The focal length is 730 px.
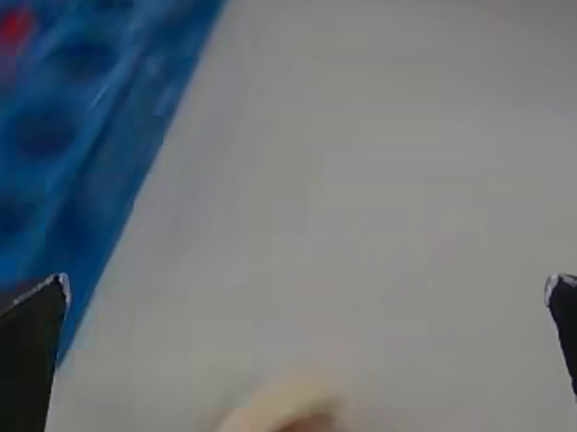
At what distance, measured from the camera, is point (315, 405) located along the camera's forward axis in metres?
0.194

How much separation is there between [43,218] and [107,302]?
0.042 metres

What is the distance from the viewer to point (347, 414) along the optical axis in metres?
0.205

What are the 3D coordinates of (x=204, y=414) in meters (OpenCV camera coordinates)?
(-0.025, 0.059, 0.210)

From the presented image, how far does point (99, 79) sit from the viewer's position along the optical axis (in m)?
0.246

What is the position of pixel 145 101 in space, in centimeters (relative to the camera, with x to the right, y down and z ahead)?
(-5.3, -4.2, 26.8)

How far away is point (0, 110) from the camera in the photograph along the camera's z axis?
237 millimetres

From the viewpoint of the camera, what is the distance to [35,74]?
24.9cm

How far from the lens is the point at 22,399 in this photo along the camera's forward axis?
82mm

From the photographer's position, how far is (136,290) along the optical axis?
244 millimetres

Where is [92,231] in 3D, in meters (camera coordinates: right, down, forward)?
(-0.066, 0.005, 0.240)

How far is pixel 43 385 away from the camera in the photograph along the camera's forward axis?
3.53 inches

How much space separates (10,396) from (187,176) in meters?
0.201

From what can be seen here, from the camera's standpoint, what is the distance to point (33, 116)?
0.237 meters
